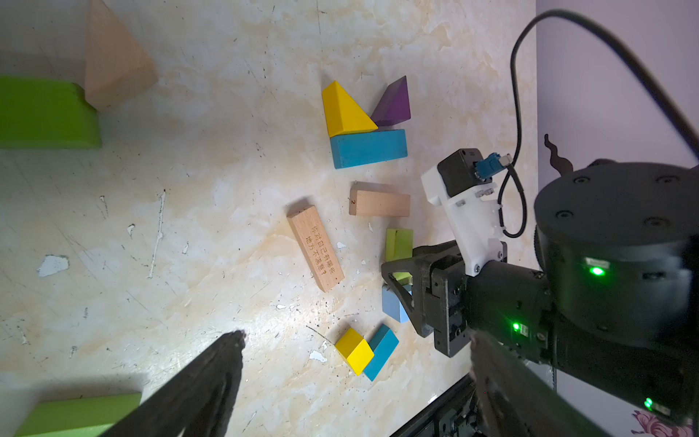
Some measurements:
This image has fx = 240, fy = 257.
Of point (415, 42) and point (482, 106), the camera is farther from point (482, 106).
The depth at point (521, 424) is 72 millimetres.
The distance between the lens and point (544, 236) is 118 millimetres.
